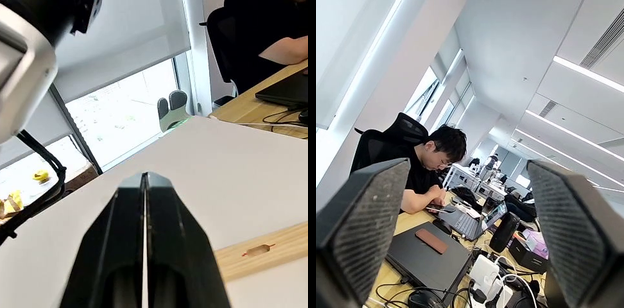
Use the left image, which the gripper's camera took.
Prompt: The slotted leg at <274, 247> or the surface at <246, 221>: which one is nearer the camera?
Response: the slotted leg at <274, 247>

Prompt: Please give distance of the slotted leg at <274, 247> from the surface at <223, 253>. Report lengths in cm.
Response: 6.3cm

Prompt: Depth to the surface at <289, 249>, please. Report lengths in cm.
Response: 24.9cm

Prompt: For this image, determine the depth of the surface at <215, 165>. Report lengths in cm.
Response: 44.1cm

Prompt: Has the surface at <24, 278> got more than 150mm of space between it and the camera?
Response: yep

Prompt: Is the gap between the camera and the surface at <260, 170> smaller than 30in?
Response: yep

